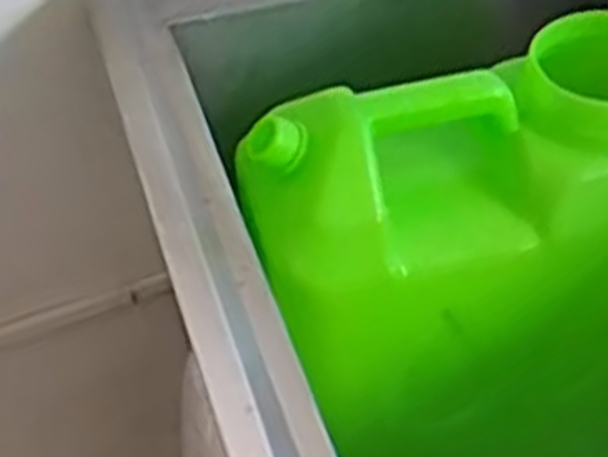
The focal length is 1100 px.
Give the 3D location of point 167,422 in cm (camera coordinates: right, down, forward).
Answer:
(-16.2, 23.1, 131.9)

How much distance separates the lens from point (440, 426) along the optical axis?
0.832 meters

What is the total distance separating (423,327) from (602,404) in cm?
20.6

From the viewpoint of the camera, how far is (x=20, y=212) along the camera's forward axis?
3.443ft

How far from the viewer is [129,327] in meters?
1.182

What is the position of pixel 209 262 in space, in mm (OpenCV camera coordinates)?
(-57, 21, 669)

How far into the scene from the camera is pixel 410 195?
766 mm

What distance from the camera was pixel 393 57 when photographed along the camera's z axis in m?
0.951

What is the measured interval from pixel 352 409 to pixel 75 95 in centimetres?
37.1

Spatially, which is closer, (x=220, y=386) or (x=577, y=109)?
(x=220, y=386)

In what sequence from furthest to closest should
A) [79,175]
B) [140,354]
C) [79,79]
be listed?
[140,354]
[79,175]
[79,79]

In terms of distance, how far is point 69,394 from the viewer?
3.993 feet

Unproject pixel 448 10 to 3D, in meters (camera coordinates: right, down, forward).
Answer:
(0.122, -0.184, 0.923)

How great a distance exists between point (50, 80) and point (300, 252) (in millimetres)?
343

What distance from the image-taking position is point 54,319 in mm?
1130

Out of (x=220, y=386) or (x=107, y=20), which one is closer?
(x=220, y=386)

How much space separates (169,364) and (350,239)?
0.602 meters

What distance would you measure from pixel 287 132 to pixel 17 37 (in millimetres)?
307

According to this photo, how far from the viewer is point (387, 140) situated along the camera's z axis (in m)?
0.724

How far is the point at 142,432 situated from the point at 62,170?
41.0 cm

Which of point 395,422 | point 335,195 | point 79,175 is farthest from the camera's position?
point 79,175

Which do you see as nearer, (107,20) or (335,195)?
(335,195)

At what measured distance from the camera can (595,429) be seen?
89.3 centimetres
